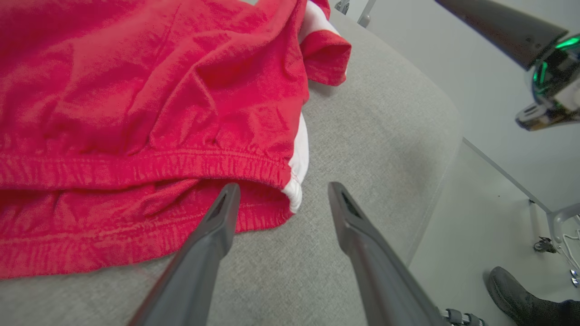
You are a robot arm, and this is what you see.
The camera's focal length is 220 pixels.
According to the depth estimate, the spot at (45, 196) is 9.9 centimeters from the camera.
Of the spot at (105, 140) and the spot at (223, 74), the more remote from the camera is the spot at (223, 74).
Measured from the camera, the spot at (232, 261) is 12.9 centimeters away.
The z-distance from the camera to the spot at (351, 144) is 23.1 centimeters.
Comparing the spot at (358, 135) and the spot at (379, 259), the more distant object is the spot at (358, 135).
